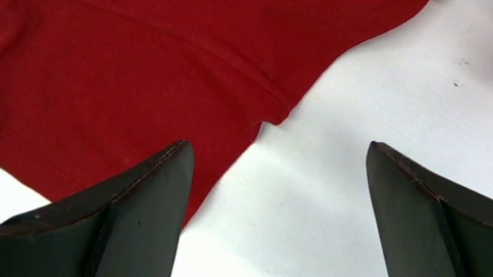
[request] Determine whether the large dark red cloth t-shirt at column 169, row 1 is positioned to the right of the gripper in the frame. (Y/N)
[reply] N.
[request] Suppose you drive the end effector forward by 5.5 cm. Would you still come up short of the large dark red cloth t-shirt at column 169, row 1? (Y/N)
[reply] Y.
